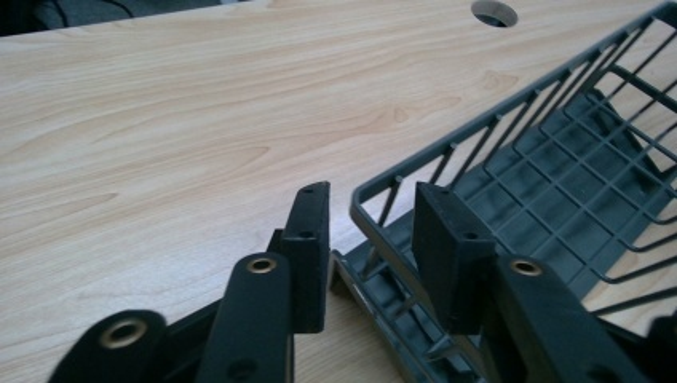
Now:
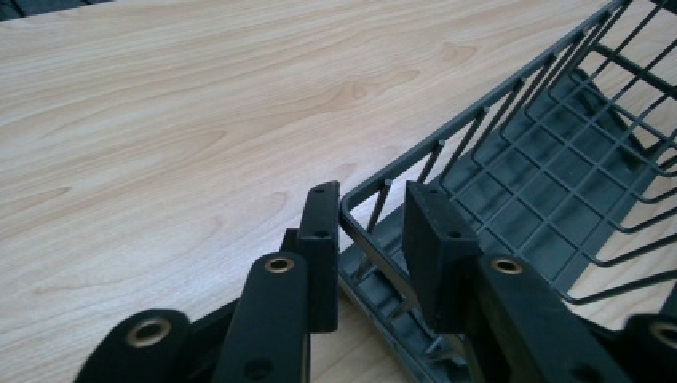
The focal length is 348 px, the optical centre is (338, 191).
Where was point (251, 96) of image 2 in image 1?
[294, 113]
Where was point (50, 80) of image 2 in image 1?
[102, 87]
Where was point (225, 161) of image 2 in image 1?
[268, 177]
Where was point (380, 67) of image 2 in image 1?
[422, 92]
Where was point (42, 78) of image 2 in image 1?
[95, 85]
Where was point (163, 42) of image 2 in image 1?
[211, 55]
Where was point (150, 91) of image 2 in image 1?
[197, 103]
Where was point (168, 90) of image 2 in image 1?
[214, 102]
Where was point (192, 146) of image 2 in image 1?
[235, 159]
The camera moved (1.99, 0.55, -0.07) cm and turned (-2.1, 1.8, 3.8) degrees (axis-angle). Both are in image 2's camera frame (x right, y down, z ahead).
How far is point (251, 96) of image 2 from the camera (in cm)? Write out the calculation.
Match in image 1: (294, 113)
Lens distortion: small
Without the rotation = (294, 113) rotated by (2.1, -1.8, -3.8) degrees = (277, 103)
Disparity in x = 277 - 251 = 26 px
Pixels from centre = 277 - 338 = -61 px
Depth = (focal length * move right - pixels from centre * move ahead) / disparity = (348 * 1.99 - (-61) * (-0.07)) / 26 = (692.52 - 4.27) / 26 = 688.25 / 26 = 26.5 cm
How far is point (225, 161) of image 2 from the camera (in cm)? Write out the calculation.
Match in image 1: (268, 177)
Lens distortion: small
Without the rotation = (268, 177) rotated by (2.1, -1.8, -3.8) degrees = (255, 169)
Disparity in x = 255 - 225 = 30 px
Pixels from centre = 255 - 338 = -83 px
Depth = (focal length * move right - pixels from centre * move ahead) / disparity = (348 * 1.99 - (-83) * (-0.07)) / 30 = (692.52 - 5.81) / 30 = 686.71 / 30 = 22.9 cm
